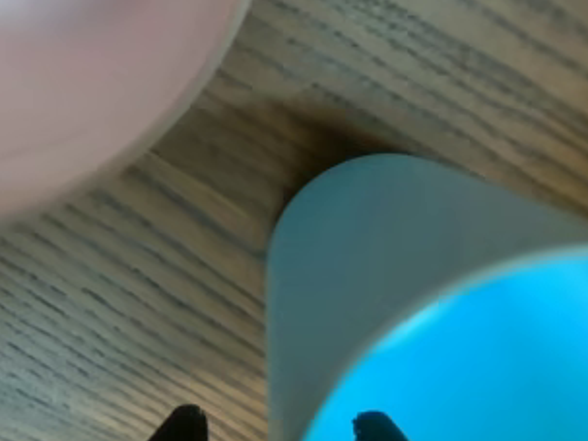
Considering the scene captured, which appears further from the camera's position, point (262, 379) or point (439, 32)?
point (262, 379)

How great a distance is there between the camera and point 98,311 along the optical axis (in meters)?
0.161

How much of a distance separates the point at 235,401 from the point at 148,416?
0.024m

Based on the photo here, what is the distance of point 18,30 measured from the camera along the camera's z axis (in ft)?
0.441

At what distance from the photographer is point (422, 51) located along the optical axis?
15.0 centimetres

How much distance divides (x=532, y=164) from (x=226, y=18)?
0.087 metres

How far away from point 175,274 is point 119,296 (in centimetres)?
1.5

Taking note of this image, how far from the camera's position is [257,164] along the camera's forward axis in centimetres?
15.4

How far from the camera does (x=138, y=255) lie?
0.157 meters

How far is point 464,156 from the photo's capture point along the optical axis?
0.532ft

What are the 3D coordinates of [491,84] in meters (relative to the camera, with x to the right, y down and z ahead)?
(0.049, -0.034, 0.156)

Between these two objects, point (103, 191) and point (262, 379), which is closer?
point (103, 191)

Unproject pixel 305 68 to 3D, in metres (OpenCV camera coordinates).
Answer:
(0.003, -0.035, 0.148)

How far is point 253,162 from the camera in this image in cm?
15.3

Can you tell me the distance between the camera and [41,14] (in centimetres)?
13.4

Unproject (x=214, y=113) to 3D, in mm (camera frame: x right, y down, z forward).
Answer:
(-19, -25, 148)

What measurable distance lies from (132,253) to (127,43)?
0.051 metres

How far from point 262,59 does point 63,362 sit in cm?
9.3

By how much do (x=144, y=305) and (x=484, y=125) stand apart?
98 millimetres

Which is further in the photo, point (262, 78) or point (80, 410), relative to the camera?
point (80, 410)

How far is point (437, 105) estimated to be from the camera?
0.511ft
